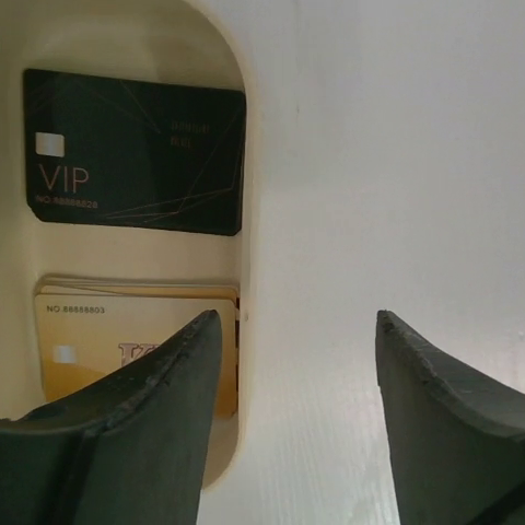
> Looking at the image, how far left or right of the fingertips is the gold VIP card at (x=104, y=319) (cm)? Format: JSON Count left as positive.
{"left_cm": 8.6}
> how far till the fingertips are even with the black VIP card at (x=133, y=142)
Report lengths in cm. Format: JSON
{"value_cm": 7.4}
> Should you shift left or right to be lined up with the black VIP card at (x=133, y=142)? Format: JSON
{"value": "left"}
